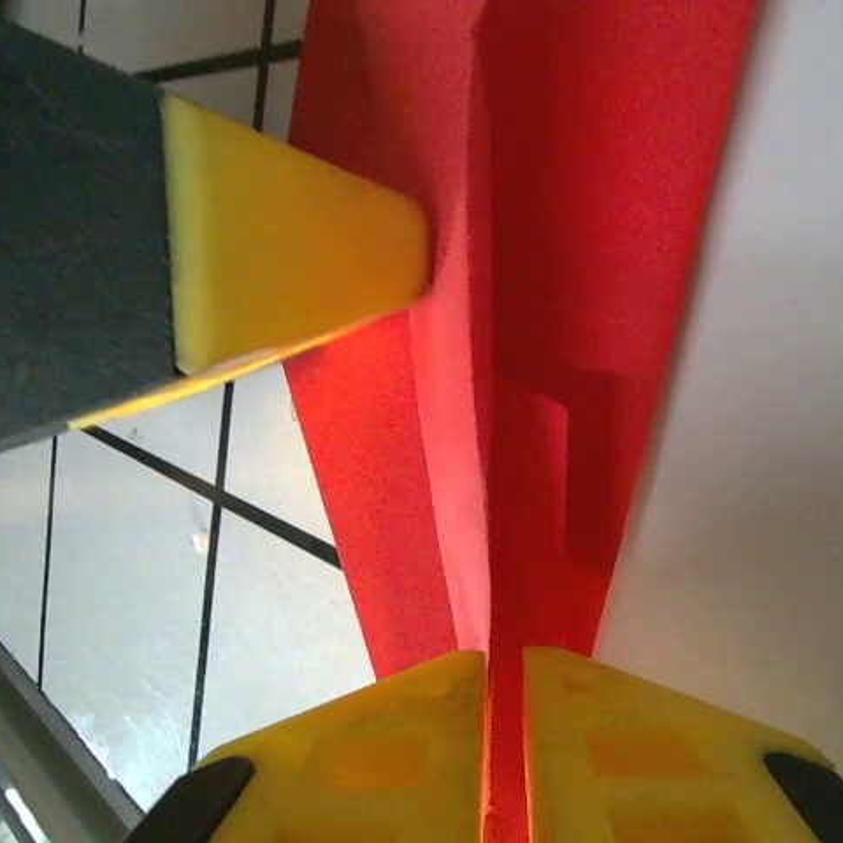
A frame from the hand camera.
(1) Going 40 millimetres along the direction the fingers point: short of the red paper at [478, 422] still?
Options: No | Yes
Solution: No
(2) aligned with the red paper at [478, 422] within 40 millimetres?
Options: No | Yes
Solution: Yes
